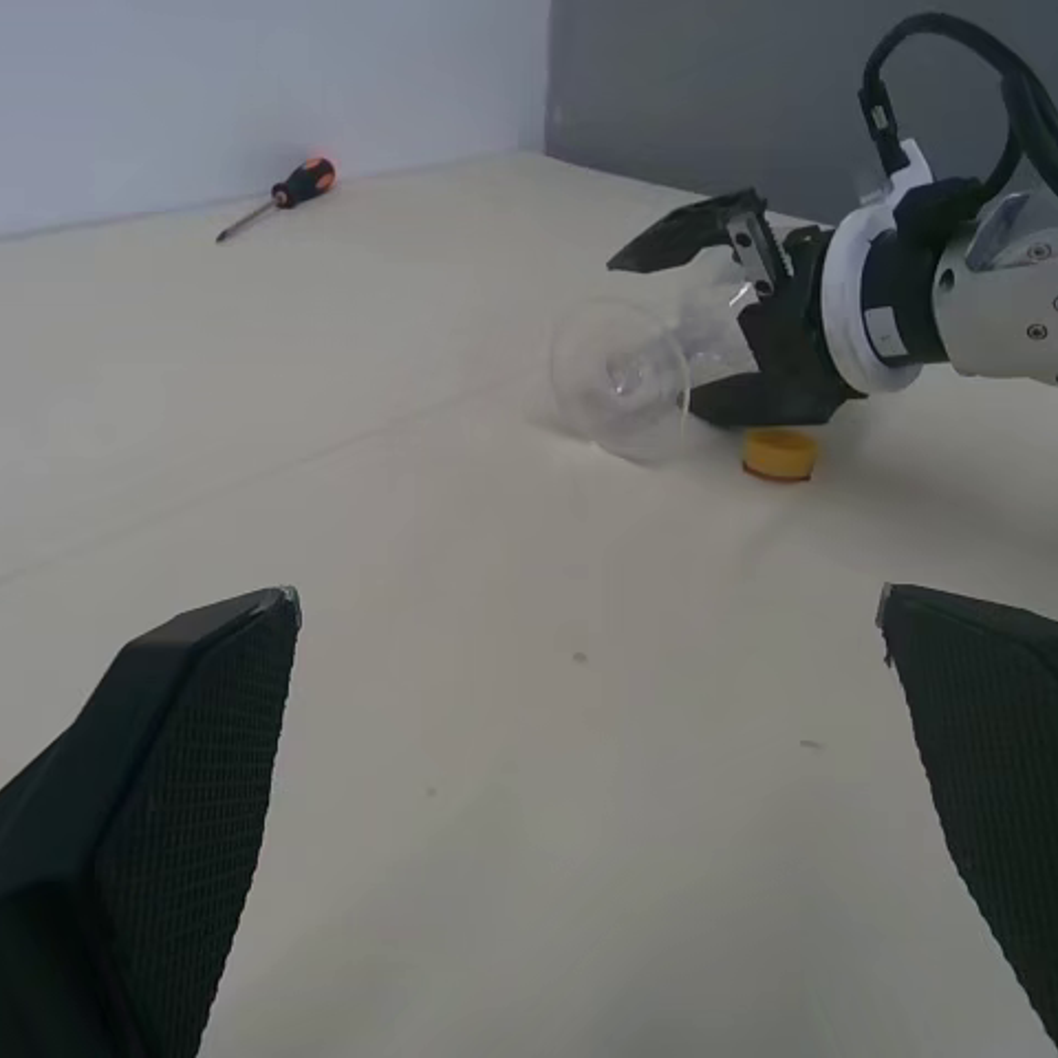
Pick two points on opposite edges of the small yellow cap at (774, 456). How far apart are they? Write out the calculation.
True size ≈ 3.0 cm
Edge pixels: (741, 456), (816, 456)
Apparent size = 816 − 741 = 75 px
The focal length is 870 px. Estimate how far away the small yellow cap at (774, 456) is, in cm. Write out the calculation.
Distance from the camera = focal length × true size / apparent size = 870 × 3.0 / 75 = 34.8 cm
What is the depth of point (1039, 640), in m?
0.076
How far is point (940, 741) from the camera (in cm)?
9.0
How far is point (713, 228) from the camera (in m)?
0.332
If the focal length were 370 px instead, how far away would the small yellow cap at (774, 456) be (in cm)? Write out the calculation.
Distance from the camera = focal length × true size / apparent size = 370 × 3.0 / 75 = 14.8 cm
